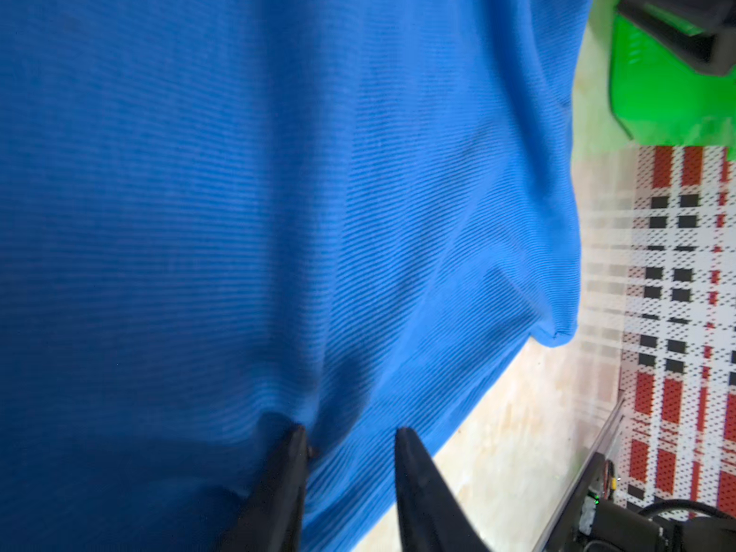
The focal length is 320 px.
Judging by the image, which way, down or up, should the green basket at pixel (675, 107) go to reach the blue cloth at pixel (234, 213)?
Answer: down
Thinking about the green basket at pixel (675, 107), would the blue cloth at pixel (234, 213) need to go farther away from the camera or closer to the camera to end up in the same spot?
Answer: farther
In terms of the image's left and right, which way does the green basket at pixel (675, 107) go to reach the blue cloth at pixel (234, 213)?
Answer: left
